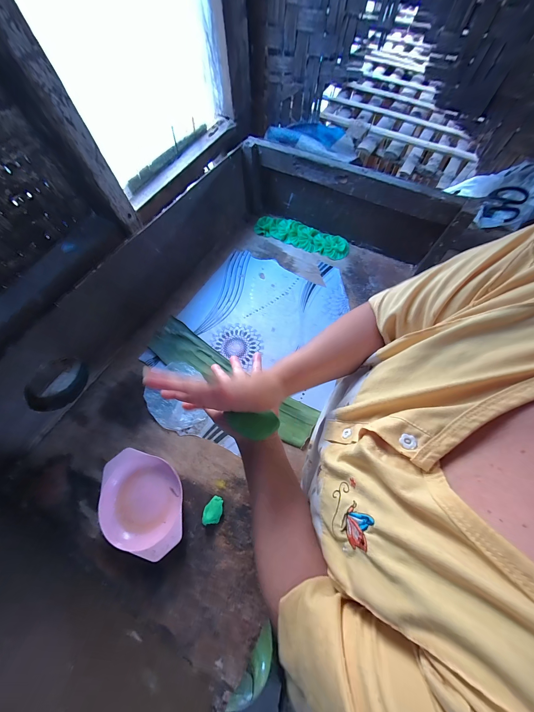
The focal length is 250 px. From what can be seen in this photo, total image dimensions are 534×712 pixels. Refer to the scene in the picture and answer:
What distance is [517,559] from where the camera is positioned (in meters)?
0.12

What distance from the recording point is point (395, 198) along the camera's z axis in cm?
56.0

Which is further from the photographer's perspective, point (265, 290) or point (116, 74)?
point (116, 74)

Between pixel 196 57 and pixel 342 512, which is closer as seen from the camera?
pixel 342 512

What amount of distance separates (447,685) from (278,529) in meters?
0.16

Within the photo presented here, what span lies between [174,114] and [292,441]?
1.07 m

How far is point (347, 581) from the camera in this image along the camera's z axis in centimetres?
19.3

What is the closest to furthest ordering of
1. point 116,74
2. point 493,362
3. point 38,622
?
1. point 493,362
2. point 38,622
3. point 116,74

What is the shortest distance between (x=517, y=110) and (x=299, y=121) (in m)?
0.48

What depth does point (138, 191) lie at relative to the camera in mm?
568

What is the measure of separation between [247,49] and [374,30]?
0.949ft

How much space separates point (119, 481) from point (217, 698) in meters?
0.35

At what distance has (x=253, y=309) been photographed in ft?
2.08

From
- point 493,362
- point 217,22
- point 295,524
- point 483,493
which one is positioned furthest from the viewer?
point 217,22

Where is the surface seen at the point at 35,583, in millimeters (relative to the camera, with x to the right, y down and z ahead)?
(-333, 329, 332)

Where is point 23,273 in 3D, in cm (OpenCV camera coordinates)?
(-50.1, -16.5, 49.0)

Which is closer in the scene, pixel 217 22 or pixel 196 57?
pixel 217 22

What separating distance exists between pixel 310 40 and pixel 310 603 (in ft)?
3.21

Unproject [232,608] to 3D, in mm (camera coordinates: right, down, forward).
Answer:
(-58, 416, 390)

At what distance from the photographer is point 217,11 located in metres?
0.54

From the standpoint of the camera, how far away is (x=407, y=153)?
0.70 m

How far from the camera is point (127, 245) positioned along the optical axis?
18.88 inches

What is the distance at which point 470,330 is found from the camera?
20.7cm
